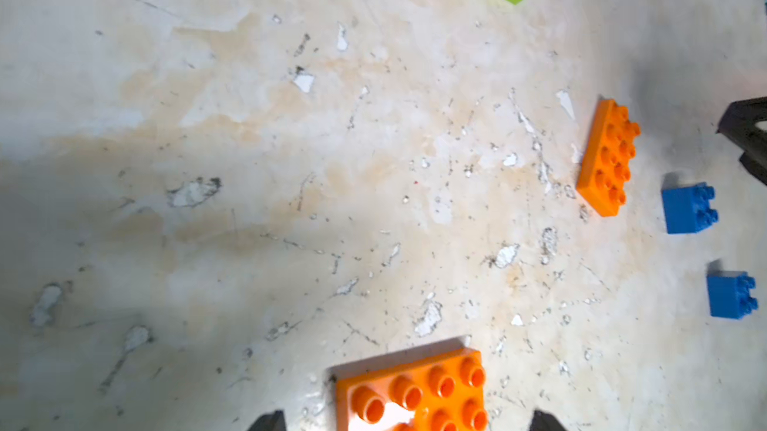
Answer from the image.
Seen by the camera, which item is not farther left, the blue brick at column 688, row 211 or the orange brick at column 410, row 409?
the blue brick
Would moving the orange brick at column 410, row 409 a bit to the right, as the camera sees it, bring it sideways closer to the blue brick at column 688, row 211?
yes
